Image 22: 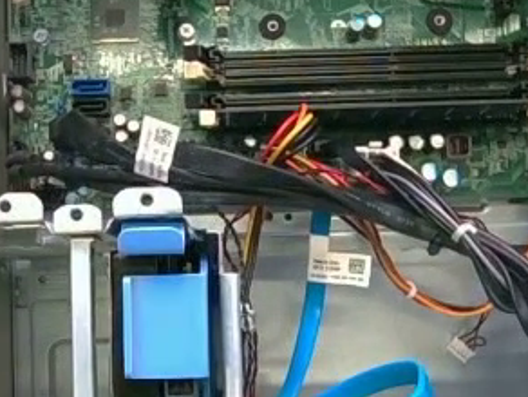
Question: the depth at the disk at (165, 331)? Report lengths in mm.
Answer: 176

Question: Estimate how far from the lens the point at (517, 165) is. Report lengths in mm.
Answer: 331

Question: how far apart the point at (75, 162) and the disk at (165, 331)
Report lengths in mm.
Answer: 115

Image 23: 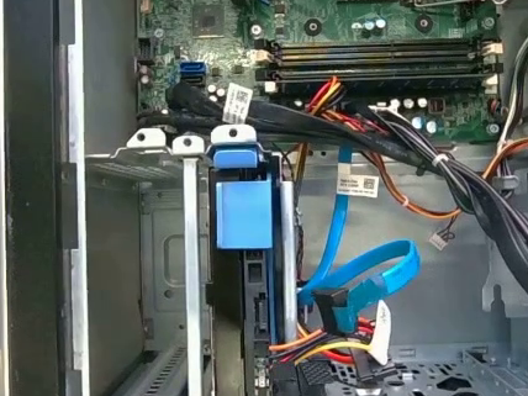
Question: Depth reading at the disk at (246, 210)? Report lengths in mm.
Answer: 189

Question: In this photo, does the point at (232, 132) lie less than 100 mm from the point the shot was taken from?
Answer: no

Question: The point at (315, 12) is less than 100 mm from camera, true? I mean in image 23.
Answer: no

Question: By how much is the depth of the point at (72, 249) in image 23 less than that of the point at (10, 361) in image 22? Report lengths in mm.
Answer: 134

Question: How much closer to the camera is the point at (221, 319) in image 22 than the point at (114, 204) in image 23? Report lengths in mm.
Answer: 99

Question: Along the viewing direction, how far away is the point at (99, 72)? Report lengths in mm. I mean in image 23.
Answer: 251

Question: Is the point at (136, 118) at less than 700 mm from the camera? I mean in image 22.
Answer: yes

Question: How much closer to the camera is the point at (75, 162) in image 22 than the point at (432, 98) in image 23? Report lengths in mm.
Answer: 50

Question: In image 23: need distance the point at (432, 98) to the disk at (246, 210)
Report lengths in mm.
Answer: 190

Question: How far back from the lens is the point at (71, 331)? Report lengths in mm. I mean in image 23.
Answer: 179

